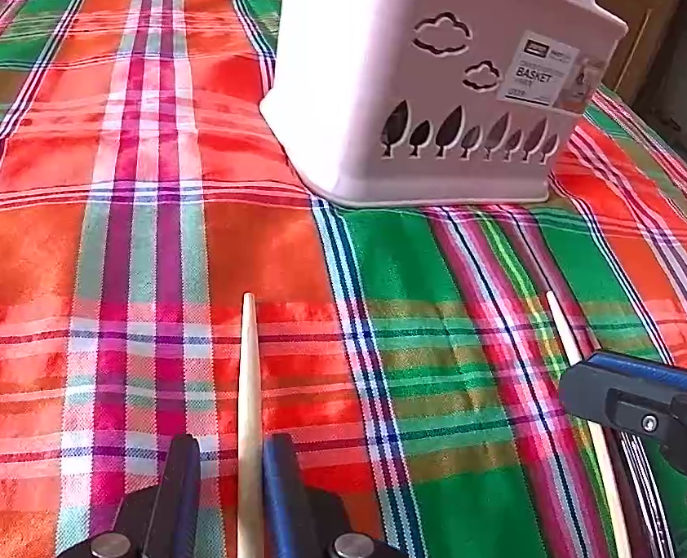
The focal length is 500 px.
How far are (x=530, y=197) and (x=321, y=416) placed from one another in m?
0.179

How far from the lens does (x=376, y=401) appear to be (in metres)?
0.146

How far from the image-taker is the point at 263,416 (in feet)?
0.434

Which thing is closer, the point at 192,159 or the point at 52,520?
the point at 52,520

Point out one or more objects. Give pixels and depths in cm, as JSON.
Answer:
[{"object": "pale wooden chopstick", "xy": [248, 401], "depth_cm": 13.0}]

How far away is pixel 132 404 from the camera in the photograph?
121mm

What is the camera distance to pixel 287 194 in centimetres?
19.4

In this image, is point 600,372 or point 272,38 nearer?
point 600,372

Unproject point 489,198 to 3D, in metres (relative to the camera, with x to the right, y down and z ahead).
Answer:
(0.074, -0.040, 0.240)

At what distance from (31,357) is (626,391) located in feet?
0.595

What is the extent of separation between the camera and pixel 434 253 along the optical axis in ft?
0.651

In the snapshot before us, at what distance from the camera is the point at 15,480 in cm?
9.7

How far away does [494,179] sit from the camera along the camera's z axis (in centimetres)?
23.8

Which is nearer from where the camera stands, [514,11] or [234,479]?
[234,479]

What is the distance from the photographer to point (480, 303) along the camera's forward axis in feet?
0.616

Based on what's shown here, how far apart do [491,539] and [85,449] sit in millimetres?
114

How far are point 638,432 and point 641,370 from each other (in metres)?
0.019

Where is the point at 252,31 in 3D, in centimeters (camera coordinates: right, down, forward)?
(-5.6, -17.7, 32.1)
